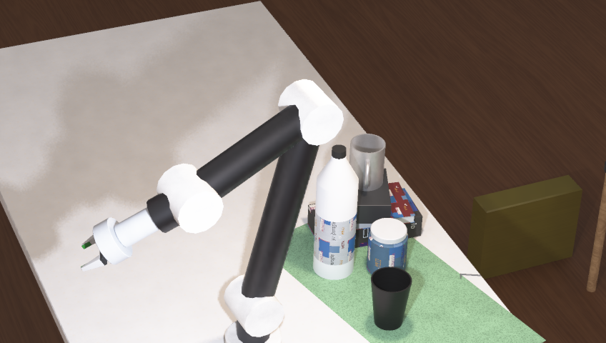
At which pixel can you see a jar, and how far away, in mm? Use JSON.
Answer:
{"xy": [386, 244], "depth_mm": 3424}

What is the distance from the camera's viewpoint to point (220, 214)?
2.892 m

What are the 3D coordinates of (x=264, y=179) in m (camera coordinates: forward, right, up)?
(3.771, -0.089, -0.017)

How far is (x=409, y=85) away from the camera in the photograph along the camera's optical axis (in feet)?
19.135

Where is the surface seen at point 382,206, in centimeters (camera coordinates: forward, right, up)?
(348.8, 17.1, -7.5)

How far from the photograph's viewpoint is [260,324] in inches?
125.79

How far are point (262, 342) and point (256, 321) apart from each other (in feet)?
0.258

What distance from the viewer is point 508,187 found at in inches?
210.04

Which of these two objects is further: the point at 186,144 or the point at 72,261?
the point at 186,144

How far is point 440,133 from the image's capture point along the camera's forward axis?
558.5cm

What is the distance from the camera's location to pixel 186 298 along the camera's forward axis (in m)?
3.411

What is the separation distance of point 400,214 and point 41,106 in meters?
1.001

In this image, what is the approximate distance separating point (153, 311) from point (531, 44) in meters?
3.056

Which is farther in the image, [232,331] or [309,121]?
[232,331]

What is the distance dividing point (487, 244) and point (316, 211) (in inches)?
60.88

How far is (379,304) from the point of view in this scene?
3305mm

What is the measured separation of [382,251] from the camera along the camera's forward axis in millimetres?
3432

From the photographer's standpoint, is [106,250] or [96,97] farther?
[96,97]

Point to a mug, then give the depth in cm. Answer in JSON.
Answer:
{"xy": [368, 160], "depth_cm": 347.1}
